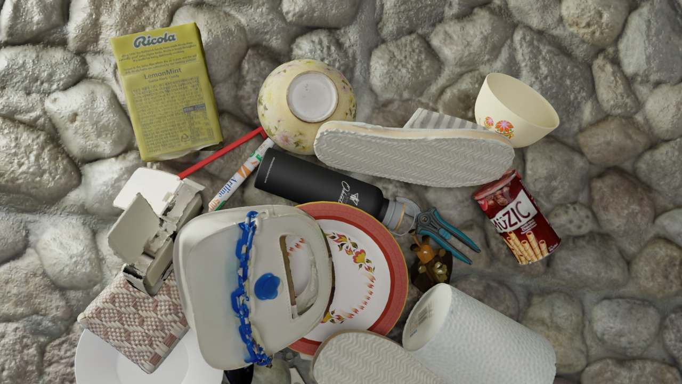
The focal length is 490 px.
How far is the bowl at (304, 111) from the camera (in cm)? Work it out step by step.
Opposite edges: (257, 106), (356, 106)
True span across the view ≈ 14.0 cm
Span in the image = 356 - 257 = 99 px
Depth = focal length · true span / span in the image = 490 · 14.0 / 99 = 69.3 cm
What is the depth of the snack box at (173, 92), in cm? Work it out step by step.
Opposite edges: (153, 29), (181, 156)
True span across the view ≈ 18.5 cm
Span in the image = √((181 - 153)² + (156 - 29)²) = 130 px
Depth = focal length · true span / span in the image = 490 · 18.5 / 130 = 69.7 cm
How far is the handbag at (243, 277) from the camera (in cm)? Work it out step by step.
Opposite edges: (252, 206), (252, 364)
True span across the view ≈ 19.9 cm
Span in the image = 364 - 206 = 158 px
Depth = focal length · true span / span in the image = 490 · 19.9 / 158 = 61.7 cm
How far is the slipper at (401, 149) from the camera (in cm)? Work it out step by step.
Opposite edges: (319, 128), (511, 166)
True span across the view ≈ 27.2 cm
Span in the image = √((511 - 319)² + (166 - 128)²) = 196 px
Depth = focal length · true span / span in the image = 490 · 27.2 / 196 = 68.0 cm
